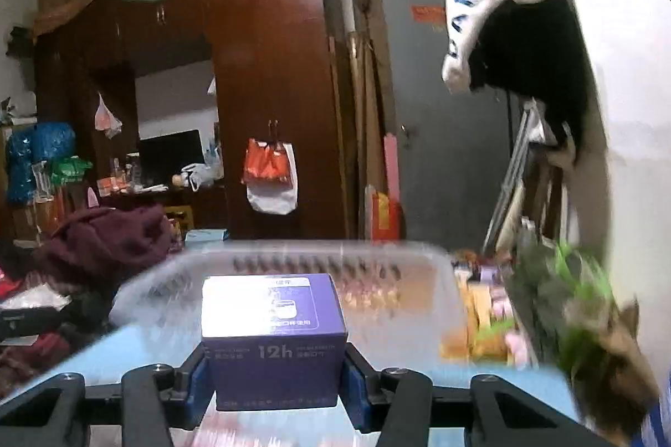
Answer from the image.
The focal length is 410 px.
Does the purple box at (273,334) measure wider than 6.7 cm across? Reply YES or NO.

NO

